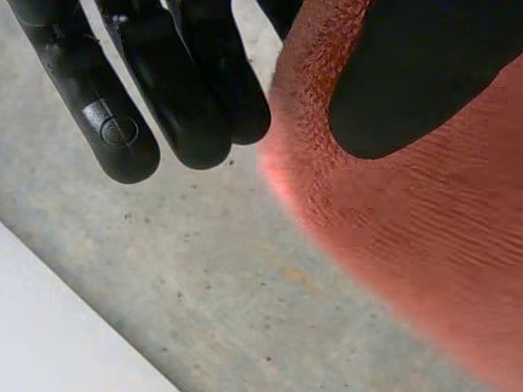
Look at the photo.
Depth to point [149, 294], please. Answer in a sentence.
I'd say 673 mm.
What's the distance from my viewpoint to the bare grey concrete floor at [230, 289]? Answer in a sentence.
The depth is 628 mm.
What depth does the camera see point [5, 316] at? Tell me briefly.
Approximately 625 mm.
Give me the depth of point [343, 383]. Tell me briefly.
Depth: 565 mm.
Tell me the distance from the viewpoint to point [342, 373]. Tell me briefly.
567 mm from the camera.
